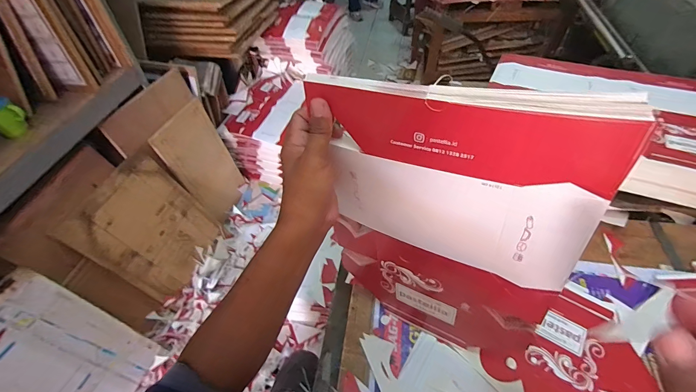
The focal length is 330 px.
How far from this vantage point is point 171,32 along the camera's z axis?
4.841 ft

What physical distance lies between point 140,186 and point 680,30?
195.9 centimetres

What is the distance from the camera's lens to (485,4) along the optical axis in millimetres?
1724

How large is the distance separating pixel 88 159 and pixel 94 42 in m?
0.377

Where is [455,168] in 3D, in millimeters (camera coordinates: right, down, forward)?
(94, -24, 291)

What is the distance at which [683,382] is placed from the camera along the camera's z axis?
166mm

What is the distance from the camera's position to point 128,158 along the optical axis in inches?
47.77

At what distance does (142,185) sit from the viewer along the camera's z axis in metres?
1.249

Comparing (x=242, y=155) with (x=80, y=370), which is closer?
(x=80, y=370)

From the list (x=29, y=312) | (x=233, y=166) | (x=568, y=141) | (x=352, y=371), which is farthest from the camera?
(x=233, y=166)

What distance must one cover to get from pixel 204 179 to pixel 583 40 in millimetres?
1811

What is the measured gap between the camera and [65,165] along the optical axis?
1057 millimetres

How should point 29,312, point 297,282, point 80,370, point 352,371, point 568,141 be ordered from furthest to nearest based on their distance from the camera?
1. point 80,370
2. point 29,312
3. point 352,371
4. point 297,282
5. point 568,141

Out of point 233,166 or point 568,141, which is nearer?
point 568,141

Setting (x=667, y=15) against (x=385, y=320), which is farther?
(x=667, y=15)

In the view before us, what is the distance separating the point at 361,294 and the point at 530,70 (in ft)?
2.495

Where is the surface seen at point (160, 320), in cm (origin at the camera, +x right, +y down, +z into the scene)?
(-71.8, 47.8, 127.0)

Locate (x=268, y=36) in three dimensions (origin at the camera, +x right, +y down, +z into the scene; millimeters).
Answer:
(-447, -893, 1854)

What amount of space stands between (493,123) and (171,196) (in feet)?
4.516

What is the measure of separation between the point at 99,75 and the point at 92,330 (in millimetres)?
821

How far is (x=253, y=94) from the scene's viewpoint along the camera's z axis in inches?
71.23

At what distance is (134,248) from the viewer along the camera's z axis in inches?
48.13

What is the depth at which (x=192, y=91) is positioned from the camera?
143.2cm
